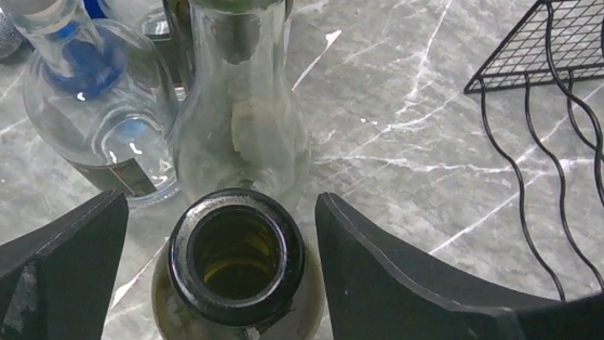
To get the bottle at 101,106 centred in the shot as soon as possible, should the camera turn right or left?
Left
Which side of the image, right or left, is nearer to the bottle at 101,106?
Left
